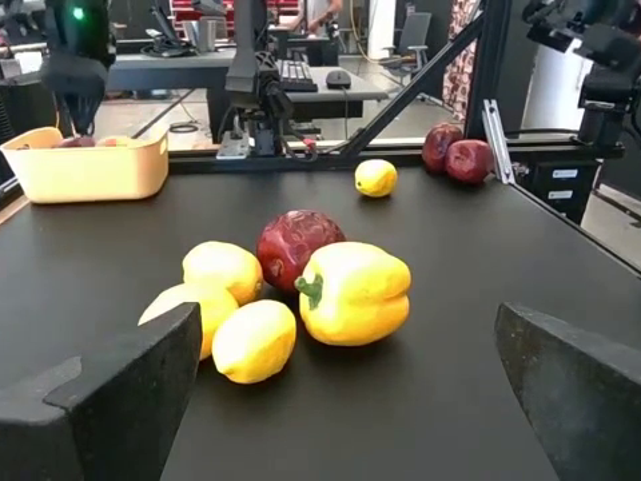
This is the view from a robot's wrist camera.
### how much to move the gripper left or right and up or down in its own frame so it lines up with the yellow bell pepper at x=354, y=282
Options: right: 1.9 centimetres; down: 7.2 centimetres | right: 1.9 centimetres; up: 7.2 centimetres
right: 1.9 centimetres; down: 7.2 centimetres

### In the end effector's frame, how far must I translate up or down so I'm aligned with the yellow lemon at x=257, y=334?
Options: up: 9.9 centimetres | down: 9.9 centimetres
down: 9.9 centimetres

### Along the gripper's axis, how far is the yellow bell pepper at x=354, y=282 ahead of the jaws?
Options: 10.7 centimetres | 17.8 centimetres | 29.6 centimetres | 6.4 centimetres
17.8 centimetres

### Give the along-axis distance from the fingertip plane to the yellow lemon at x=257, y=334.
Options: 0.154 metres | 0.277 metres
0.154 metres

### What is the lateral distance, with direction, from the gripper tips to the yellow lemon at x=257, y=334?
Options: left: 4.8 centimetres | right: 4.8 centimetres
left: 4.8 centimetres

